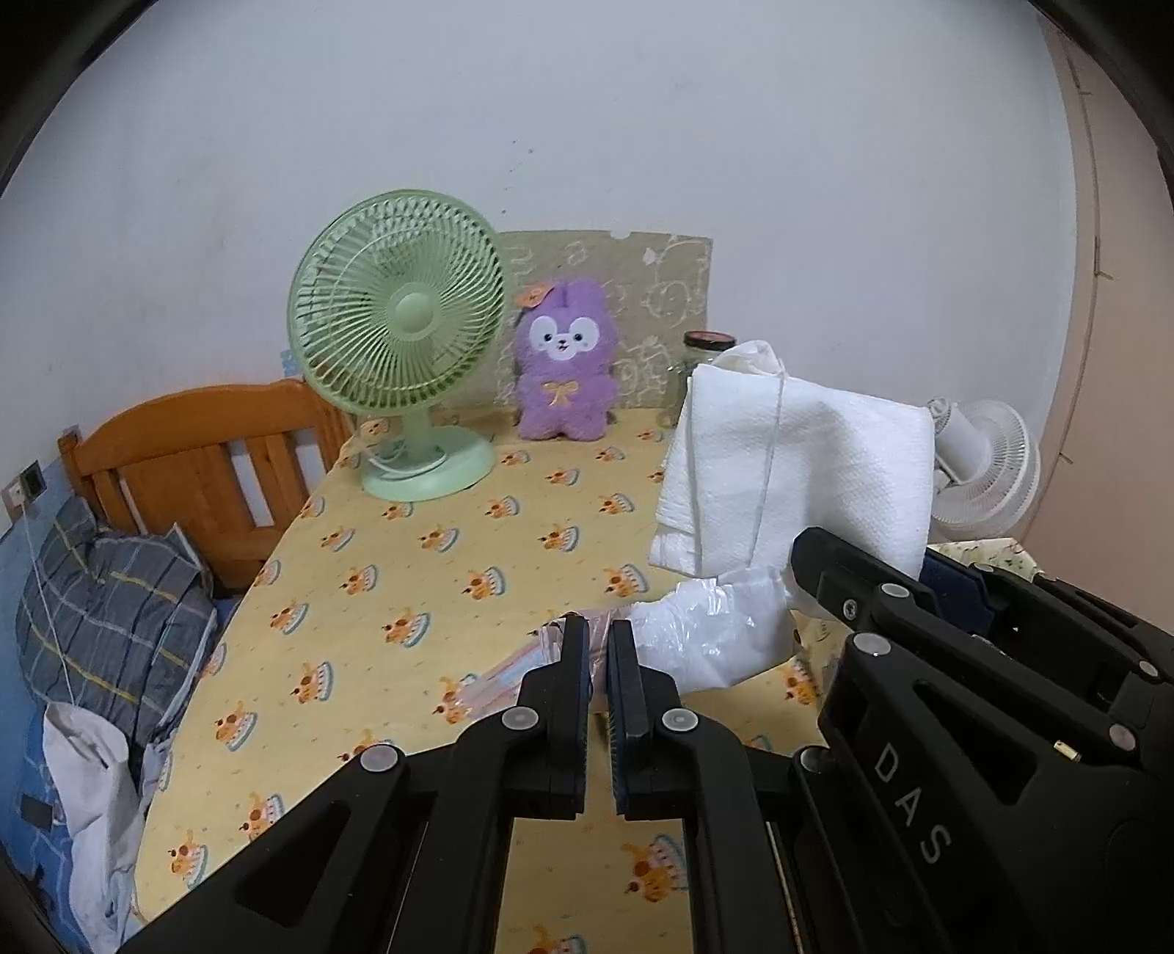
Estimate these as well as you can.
the purple plush bunny seen at (562, 375) physical width:
5 inches
the crumpled white plastic bag seen at (705, 639) → the green fan seen at (400, 331) length:
13 inches
camera proximity the crumpled white plastic bag seen at (705, 639) vs the purple plush bunny seen at (562, 375):
the crumpled white plastic bag
